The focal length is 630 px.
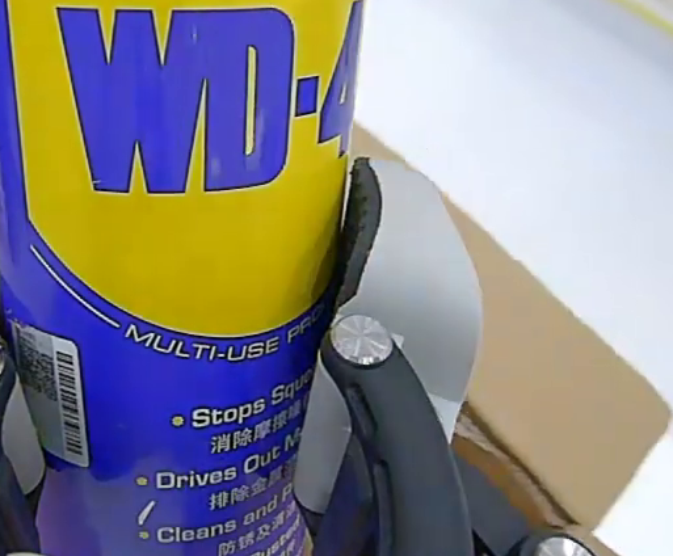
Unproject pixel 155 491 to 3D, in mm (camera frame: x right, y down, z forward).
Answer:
(-30, 34, 101)

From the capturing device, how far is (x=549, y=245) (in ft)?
5.469

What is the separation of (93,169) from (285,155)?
2.5cm

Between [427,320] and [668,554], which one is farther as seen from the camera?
[668,554]

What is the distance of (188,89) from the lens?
0.233ft

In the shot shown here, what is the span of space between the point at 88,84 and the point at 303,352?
5.4cm

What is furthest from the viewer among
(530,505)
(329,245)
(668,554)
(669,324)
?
(669,324)

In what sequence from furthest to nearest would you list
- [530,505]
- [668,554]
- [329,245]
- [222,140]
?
[668,554]
[530,505]
[329,245]
[222,140]

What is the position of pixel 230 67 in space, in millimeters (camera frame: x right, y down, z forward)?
(-14, -24, 72)

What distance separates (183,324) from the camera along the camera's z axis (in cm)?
8.7

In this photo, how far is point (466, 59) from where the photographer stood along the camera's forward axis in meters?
2.101

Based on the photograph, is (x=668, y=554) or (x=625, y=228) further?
(x=625, y=228)

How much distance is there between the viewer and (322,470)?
9.3cm

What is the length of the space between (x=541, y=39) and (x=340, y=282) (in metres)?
2.446

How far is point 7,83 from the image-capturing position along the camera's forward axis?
71mm

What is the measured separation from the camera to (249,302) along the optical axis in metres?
0.090

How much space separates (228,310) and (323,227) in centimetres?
1.9

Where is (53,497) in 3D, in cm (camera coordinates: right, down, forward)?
(-5.0, 3.8, 10.6)

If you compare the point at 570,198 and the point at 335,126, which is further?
the point at 570,198

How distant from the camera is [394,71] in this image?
1.966 metres

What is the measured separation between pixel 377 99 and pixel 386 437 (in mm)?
1866

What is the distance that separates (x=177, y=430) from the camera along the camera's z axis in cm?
9.5

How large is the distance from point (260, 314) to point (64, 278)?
0.028 metres
